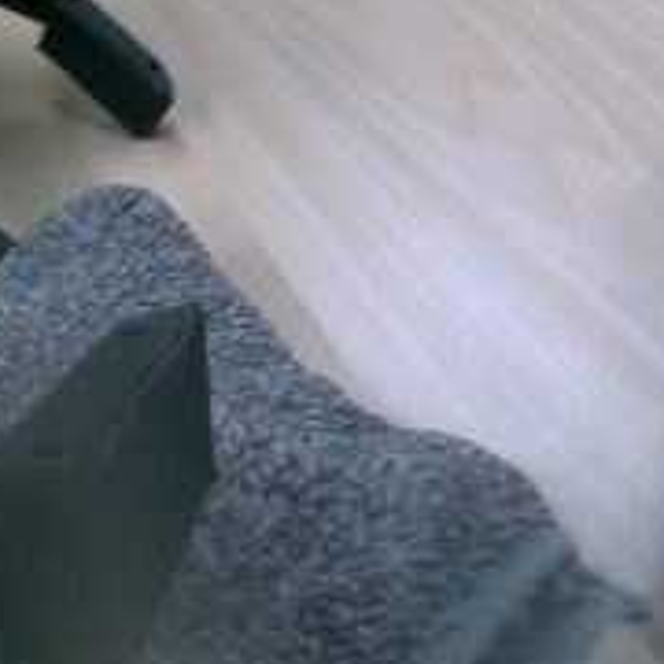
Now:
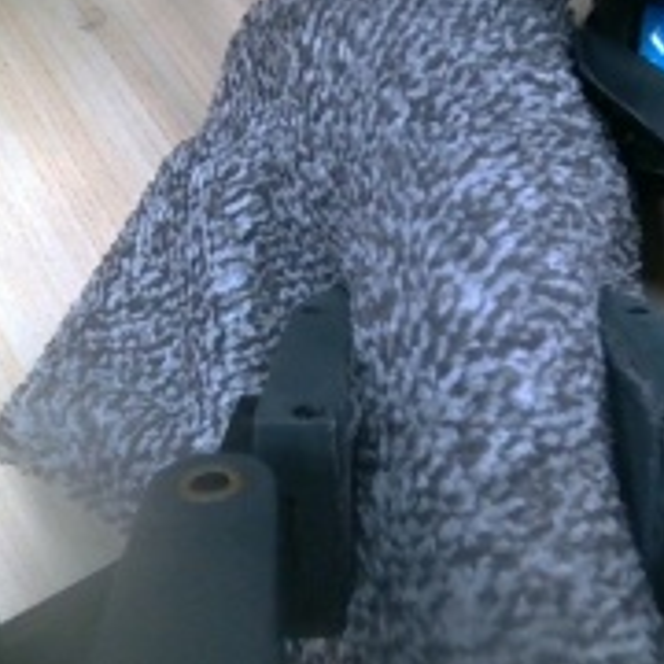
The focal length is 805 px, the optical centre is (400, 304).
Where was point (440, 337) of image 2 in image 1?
out of view
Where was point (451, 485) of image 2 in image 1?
out of view
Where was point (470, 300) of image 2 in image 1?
out of view
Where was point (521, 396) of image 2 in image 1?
out of view
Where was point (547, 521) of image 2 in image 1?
out of view
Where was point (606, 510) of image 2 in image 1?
out of view
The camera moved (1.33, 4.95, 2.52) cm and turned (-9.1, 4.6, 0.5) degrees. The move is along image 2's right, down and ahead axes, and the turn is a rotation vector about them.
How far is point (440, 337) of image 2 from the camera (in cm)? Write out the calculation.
In image 1: out of view, so can't triangulate
Depth ~ 8.2 cm
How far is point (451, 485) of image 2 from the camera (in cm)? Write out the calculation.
In image 1: out of view, so can't triangulate
Depth ~ 7.6 cm
